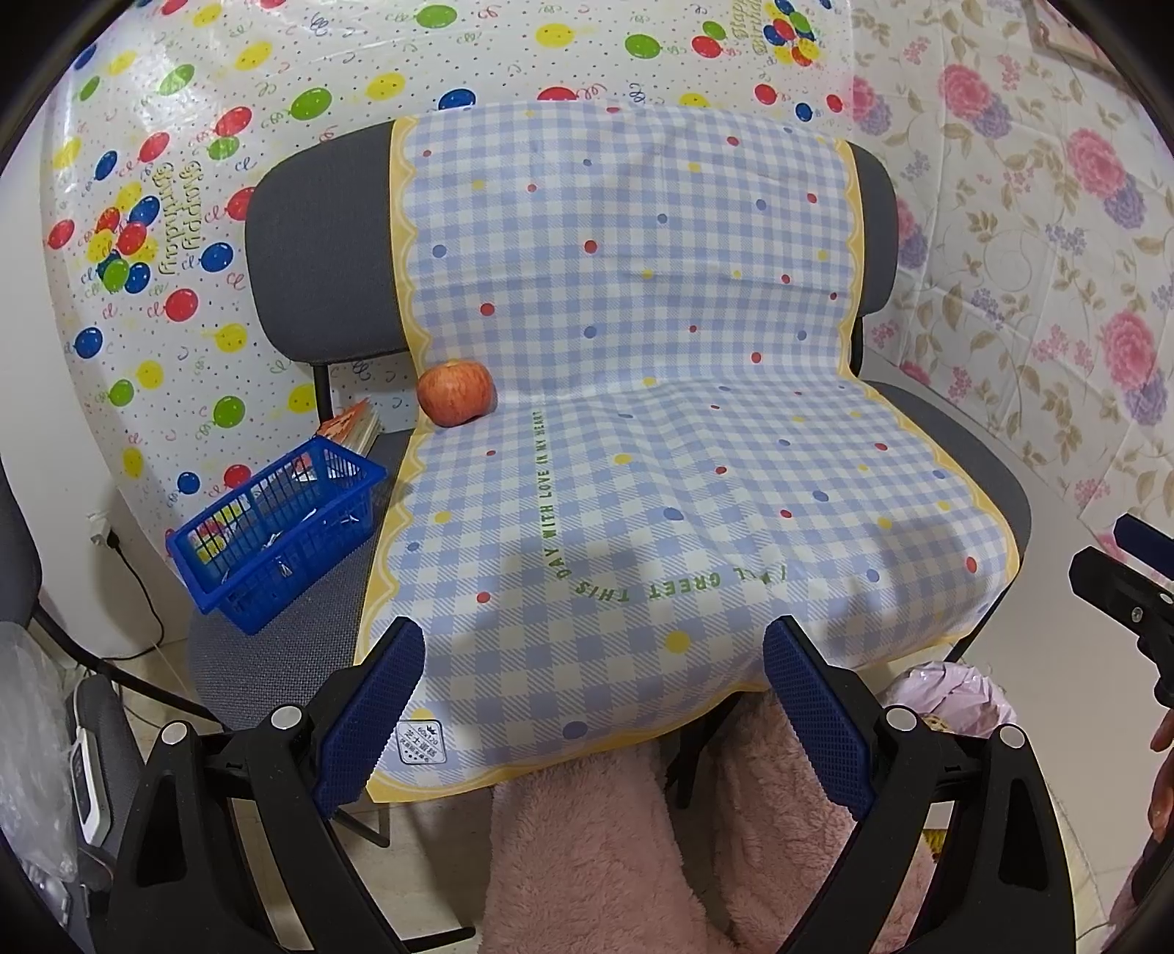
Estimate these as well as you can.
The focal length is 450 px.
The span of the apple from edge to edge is 81 mm.
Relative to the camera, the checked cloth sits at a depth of 356 mm.
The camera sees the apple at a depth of 435 mm.
